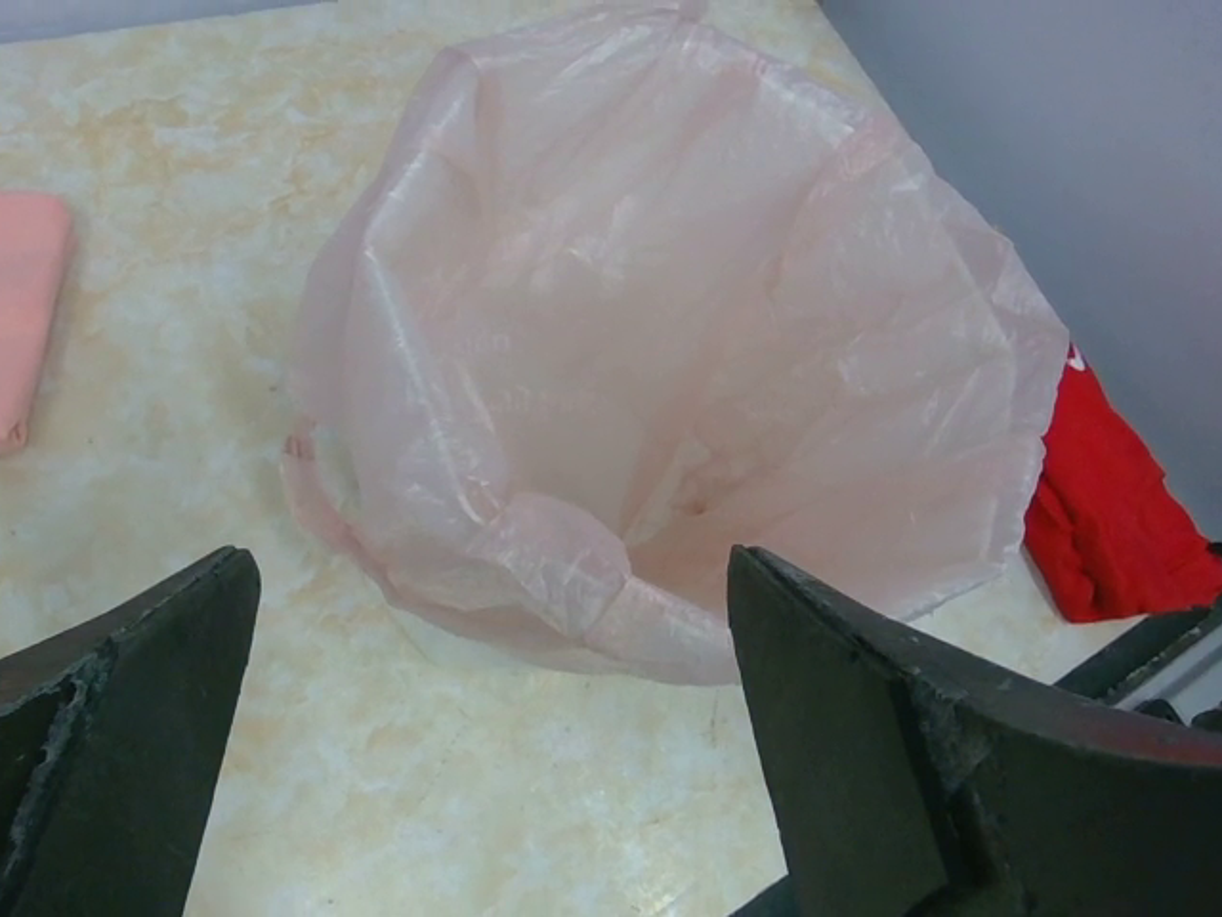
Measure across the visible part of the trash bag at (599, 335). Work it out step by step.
True size: about 22.0 cm
Edge pixels: (361, 199), (1001, 565)
Apparent size = sqrt((1001 - 361)^2 + (565 - 199)^2) = 737 px
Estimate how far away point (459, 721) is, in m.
0.475
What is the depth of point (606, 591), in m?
0.210
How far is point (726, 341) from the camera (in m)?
0.371
